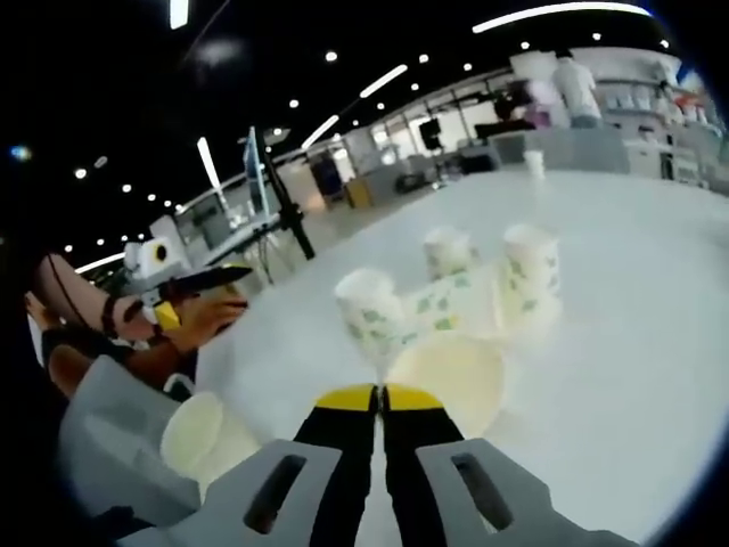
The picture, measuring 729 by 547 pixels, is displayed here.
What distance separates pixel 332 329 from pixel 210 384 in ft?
0.736

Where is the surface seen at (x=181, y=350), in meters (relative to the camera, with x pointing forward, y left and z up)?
(0.384, 0.430, -0.160)

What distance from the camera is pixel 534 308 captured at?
0.585ft

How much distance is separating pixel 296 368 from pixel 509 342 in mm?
234

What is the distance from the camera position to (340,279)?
452 mm

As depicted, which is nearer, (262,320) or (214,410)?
(214,410)

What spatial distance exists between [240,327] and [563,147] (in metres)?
1.168

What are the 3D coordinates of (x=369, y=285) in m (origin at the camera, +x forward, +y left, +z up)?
(0.211, 0.006, -0.007)

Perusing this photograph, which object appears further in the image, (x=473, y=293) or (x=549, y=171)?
(x=549, y=171)

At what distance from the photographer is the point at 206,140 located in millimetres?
3056

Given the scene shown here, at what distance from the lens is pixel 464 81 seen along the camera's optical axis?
376.1 cm

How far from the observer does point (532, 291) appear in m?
0.174

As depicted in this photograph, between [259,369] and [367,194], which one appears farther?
[367,194]

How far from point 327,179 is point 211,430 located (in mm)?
5889

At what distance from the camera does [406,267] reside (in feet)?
1.315

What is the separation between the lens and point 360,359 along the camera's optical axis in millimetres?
246

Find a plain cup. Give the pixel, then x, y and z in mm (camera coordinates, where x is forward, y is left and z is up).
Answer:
(199, 433), at (108, 125, -110)

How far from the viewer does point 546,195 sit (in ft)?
1.547
